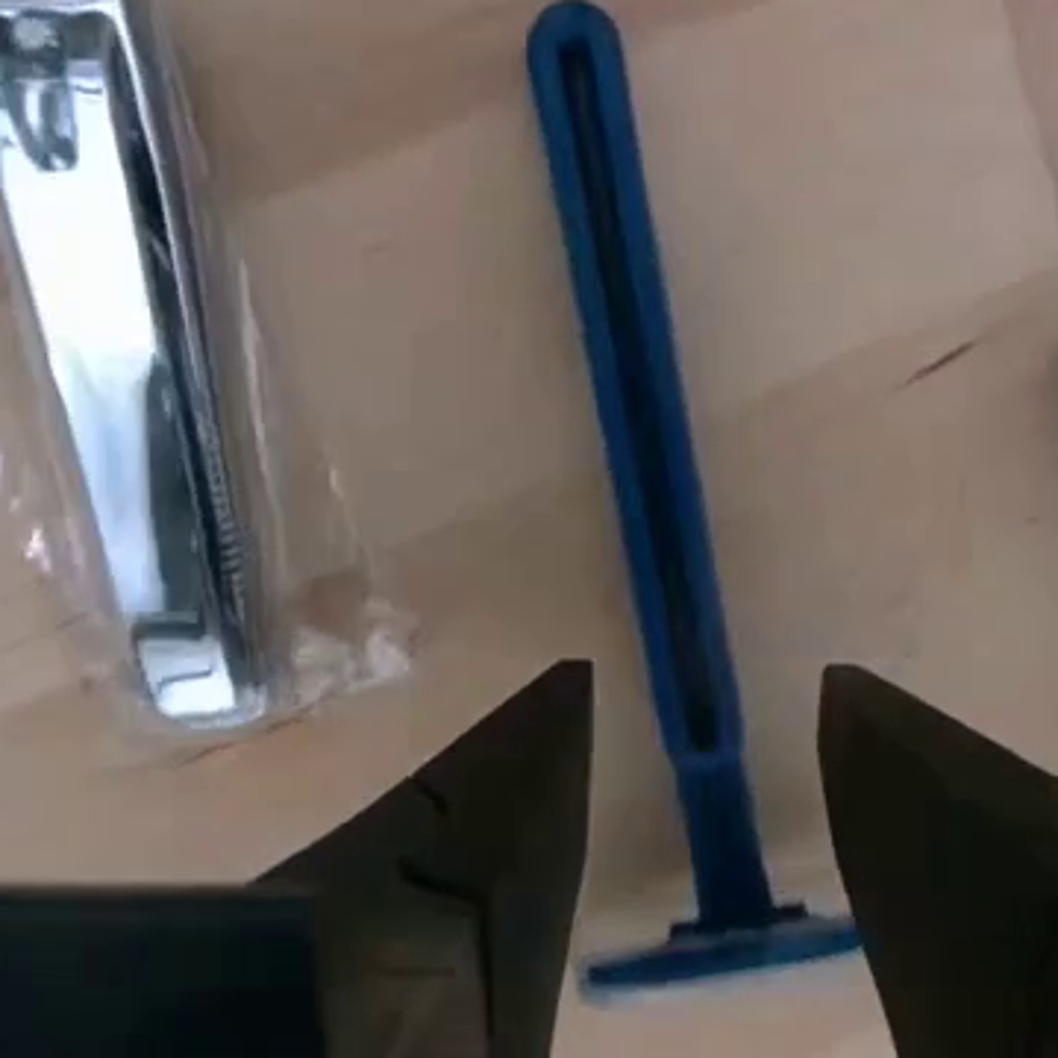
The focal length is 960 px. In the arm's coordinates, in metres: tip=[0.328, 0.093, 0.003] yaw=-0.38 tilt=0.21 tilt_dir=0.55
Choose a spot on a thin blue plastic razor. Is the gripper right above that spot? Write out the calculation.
Thin blue plastic razor: pixel (650, 504)
Where the gripper would land: (715, 677)
Error right in the picture ≈ -0.008 m
Error up in the picture ≈ 0.020 m
Picture right, in the arm's axes = (cos(yaw), sin(yaw)) = (cos(-0.38), sin(-0.38)) = (0.929, -0.371)
Picture up, in the arm's axes = (-sin(yaw), cos(yaw)) = (0.371, 0.929)
Move = error right * picture right + error up * picture up = -0.008 * (0.929, -0.371) + 0.020 * (0.371, 0.929) = (0.000, 0.022) m
Goal = tip + move = (0.328, 0.093) + (0.000, 0.022) = (0.328, 0.115) m
Length of the move = sqrt(0.000^2 + 0.022^2) = 0.022 m
Lined up (within 0.02 m)? 0.022 >= 0.02, so no
